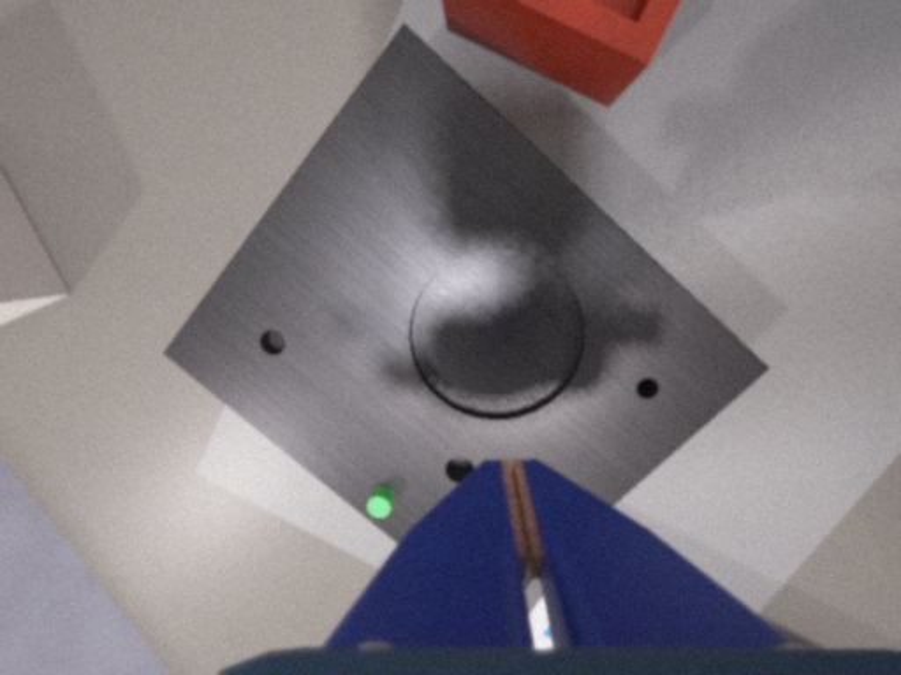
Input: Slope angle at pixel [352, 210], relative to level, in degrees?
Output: 0
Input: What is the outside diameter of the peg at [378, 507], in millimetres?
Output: 7
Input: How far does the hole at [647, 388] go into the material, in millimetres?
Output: 12
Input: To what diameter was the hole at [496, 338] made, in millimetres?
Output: 54
